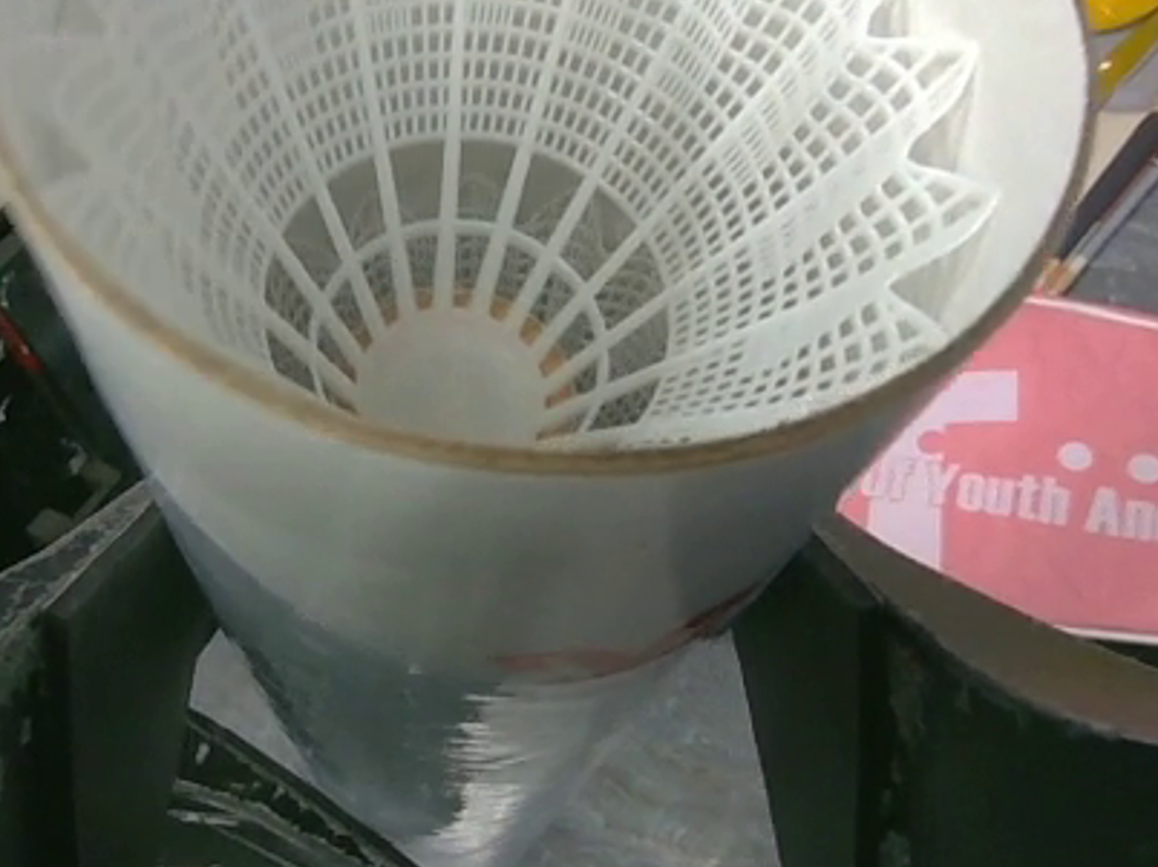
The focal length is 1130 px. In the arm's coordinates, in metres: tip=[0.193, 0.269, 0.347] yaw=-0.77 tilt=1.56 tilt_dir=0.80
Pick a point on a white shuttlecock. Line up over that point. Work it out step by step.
White shuttlecock: pixel (491, 128)
Spot straight below the gripper: (469, 488)
Offset right in the image ≈ 0.017 m
Offset up in the image ≈ 0.026 m
Image right, in the arm's axes = (cos(yaw), sin(yaw)) = (cos(-0.77), sin(-0.77)) = (0.718, -0.696)
Image up, in the arm's axes = (-sin(yaw), cos(yaw)) = (0.696, 0.718)
Move = offset right · image right + offset up · image up = 0.017 · (0.718, -0.696) + 0.026 · (0.696, 0.718) = (0.030, 0.007) m
Goal = tip + move = (0.193, 0.269) + (0.030, 0.007) = (0.223, 0.276) m
Length of the move = √(0.030² + 0.007²) = 0.031 m
Lined up before moving (within 0.02 m)? 0.031 ≥ 0.02, so no
